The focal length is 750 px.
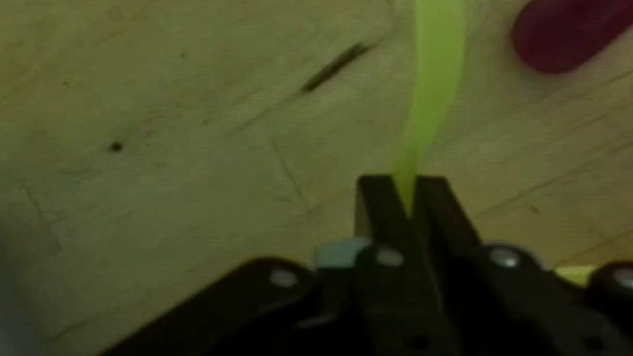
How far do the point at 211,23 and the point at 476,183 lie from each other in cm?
8.7

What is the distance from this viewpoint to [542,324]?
106mm

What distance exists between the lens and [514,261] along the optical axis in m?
0.131

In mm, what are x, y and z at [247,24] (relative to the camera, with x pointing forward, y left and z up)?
(206, 19, 43)

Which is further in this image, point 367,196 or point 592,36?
point 592,36

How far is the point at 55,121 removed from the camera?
0.212 meters

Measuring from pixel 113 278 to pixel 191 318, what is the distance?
12.4 centimetres

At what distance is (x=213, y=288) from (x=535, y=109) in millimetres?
127

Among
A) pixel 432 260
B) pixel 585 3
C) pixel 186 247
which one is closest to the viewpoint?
pixel 432 260

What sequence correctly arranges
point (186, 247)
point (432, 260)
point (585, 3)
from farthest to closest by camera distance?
1. point (186, 247)
2. point (585, 3)
3. point (432, 260)

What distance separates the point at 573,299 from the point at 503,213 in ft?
0.328

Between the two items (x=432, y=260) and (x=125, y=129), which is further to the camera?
(x=125, y=129)

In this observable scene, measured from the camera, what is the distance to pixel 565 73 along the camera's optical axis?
210 mm

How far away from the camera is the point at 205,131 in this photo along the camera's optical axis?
0.214 m

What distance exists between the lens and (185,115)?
212 mm

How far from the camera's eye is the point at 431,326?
4.09 inches

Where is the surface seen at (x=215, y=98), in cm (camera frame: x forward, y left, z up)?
(21.1, 2.9, 2.3)

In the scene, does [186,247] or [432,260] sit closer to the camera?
[432,260]

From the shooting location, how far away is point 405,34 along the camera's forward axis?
20.7 cm

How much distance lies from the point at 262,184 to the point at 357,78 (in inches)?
1.60

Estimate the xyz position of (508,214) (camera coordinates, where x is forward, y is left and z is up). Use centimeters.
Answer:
(22.1, -5.4, -1.0)

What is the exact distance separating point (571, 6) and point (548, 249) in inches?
2.72

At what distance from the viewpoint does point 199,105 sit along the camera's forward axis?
0.694ft
